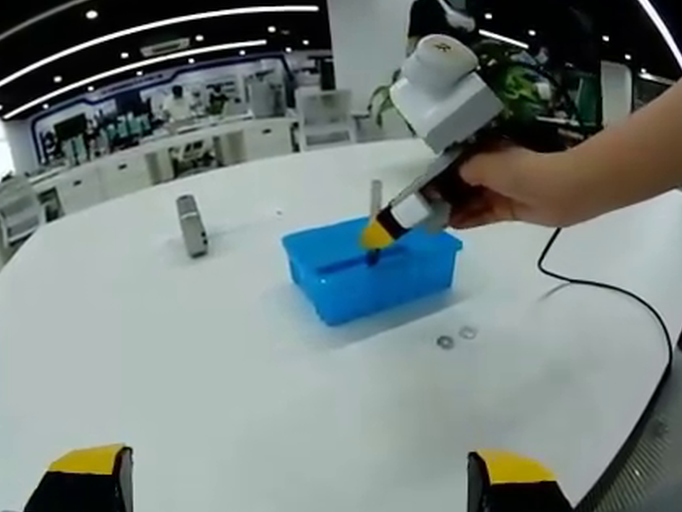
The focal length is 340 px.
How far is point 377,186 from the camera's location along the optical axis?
12.23 inches

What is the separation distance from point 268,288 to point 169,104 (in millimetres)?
5339

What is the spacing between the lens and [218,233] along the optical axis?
0.551 metres

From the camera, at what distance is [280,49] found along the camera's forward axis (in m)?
4.657

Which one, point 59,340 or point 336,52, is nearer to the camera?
point 59,340

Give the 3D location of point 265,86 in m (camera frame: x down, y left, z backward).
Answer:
(-1.695, 0.703, -3.053)

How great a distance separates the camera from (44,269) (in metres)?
0.492

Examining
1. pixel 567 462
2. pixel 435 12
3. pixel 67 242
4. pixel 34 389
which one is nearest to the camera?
pixel 567 462

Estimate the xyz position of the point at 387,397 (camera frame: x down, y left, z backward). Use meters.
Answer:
(0.106, -0.037, -0.242)

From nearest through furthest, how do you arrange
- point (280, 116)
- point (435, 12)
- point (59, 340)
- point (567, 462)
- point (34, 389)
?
1. point (567, 462)
2. point (34, 389)
3. point (59, 340)
4. point (435, 12)
5. point (280, 116)

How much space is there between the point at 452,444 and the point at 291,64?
220.46 inches

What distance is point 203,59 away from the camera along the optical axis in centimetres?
438.5

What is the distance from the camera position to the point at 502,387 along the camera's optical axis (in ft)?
0.788

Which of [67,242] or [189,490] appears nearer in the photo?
[189,490]

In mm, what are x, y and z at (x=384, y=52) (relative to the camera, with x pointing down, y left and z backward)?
(-1910, -447, -2803)

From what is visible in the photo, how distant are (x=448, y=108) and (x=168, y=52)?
18.587 ft

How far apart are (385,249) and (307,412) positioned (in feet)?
0.843

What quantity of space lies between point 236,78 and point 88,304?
207.64 inches

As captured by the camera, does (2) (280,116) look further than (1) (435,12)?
Yes

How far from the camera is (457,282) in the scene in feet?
1.247

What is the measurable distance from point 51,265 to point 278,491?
0.648 m

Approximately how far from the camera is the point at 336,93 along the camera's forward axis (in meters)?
2.746

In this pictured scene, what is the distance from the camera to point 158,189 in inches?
35.50
